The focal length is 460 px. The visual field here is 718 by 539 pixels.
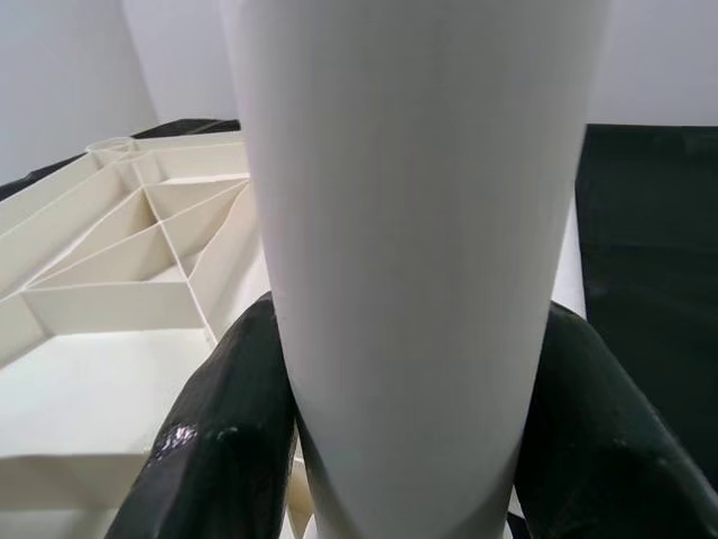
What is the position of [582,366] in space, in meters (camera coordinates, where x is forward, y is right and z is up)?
(0.061, 0.030, -0.014)

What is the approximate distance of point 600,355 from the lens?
0.06 meters

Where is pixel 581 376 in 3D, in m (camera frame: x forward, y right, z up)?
(0.060, 0.030, -0.015)

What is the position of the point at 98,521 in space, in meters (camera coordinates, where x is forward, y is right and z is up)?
(0.169, -0.097, -0.097)

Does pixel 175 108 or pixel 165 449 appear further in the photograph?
pixel 175 108

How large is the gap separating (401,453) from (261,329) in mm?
28

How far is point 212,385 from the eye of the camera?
62 millimetres

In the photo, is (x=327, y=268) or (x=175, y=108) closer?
(x=327, y=268)

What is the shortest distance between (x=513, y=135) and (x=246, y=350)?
0.151ft

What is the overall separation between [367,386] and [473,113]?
33 mm

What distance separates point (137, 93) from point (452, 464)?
91.6 cm

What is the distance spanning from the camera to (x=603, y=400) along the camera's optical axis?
0.06 m

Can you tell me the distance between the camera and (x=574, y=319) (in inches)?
2.82

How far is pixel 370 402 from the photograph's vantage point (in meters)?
0.06

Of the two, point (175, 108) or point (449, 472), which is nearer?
point (449, 472)

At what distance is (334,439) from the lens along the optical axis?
0.200ft

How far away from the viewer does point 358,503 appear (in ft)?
0.21

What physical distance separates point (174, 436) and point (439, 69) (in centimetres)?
5.4

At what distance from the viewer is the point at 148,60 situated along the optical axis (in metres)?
0.80

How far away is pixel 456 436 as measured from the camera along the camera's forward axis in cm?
5.7

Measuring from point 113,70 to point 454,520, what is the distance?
0.93 metres
